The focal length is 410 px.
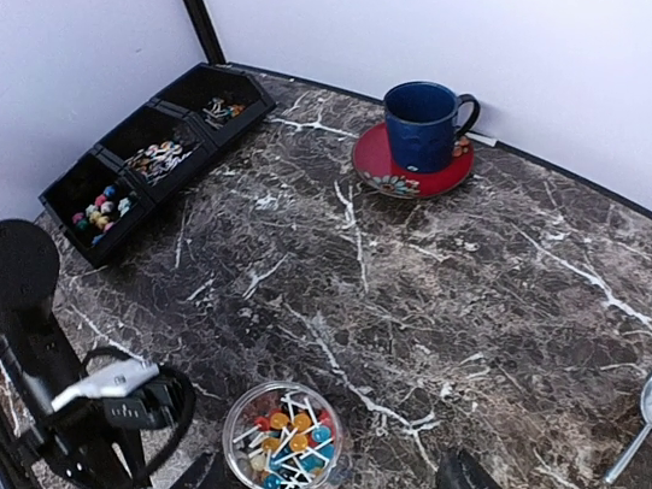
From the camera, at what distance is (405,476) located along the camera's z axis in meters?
0.312

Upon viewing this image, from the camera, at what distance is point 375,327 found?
1.324 feet

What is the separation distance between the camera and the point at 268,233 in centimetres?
50.1

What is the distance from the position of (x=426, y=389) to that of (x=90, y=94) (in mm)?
756

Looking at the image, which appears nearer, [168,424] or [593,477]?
[168,424]

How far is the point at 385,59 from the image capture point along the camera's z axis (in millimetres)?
574

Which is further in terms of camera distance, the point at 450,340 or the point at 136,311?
the point at 136,311

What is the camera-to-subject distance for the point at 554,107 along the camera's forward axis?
0.442 metres

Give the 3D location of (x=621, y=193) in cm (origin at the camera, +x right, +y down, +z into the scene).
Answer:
(38.6, -7.1, 44.4)

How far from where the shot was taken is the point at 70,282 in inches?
20.50

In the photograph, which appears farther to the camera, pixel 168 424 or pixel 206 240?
pixel 206 240

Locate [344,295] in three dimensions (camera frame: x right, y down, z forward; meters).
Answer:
(0.019, 0.054, 0.431)

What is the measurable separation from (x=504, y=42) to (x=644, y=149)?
0.214 metres

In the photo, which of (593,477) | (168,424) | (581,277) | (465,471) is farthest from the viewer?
(581,277)

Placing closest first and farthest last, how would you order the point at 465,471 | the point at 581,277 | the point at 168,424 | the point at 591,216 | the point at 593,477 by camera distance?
1. the point at 465,471
2. the point at 168,424
3. the point at 593,477
4. the point at 581,277
5. the point at 591,216

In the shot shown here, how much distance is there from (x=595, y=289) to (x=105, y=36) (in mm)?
875

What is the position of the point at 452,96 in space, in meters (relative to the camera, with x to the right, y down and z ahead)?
(0.149, -0.175, 0.453)

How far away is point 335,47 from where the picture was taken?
2.028 ft

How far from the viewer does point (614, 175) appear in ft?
1.433

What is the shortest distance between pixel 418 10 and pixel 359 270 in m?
0.348

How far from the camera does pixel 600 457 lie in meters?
0.279

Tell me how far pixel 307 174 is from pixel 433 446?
1.222 feet

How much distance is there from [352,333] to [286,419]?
0.399ft
